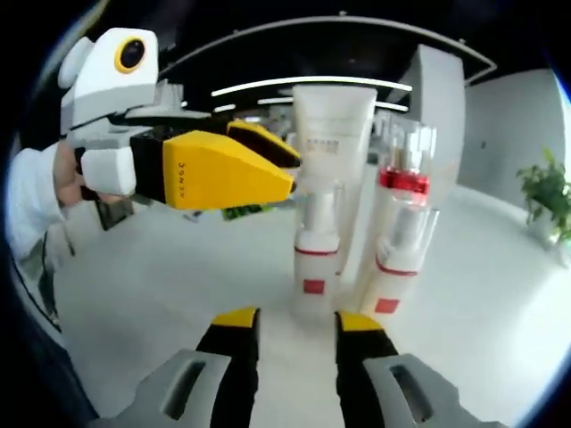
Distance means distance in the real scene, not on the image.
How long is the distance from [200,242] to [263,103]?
4.510m

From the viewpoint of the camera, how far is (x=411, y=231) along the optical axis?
0.087 meters

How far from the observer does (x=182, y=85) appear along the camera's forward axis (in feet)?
9.405

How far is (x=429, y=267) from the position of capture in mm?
209

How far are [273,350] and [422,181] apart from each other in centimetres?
16.7

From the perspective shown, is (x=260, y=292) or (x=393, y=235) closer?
(x=393, y=235)

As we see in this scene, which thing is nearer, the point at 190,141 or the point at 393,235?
the point at 190,141

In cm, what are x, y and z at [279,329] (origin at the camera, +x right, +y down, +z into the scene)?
(-1.5, 9.2, 14.5)

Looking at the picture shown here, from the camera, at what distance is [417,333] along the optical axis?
0.127m

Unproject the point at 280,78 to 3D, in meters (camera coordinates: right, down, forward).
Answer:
(-0.382, -3.302, 3.375)

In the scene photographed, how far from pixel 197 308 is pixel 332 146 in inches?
7.40

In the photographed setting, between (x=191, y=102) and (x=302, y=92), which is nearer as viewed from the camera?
(x=302, y=92)

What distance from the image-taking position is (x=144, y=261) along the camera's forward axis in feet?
0.681

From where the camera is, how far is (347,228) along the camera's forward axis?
146 mm

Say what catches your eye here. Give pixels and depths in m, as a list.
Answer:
- table [161, 294]: 0.162 m

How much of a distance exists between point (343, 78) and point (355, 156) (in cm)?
493.8

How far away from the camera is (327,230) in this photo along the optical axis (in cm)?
11.0

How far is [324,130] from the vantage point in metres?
0.120
